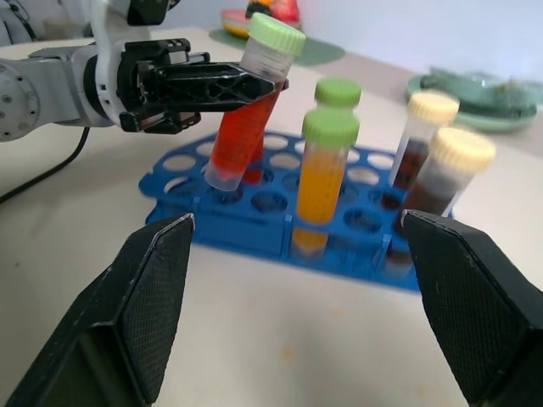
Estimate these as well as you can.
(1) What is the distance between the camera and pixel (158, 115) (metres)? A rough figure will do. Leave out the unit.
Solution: 0.22
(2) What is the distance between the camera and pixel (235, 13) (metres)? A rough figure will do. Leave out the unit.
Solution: 0.81
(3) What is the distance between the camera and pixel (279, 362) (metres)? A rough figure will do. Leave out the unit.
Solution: 0.20
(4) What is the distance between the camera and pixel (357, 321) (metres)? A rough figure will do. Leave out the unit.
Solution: 0.23
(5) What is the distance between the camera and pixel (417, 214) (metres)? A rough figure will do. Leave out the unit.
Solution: 0.09
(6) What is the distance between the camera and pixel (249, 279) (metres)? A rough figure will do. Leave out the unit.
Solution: 0.25
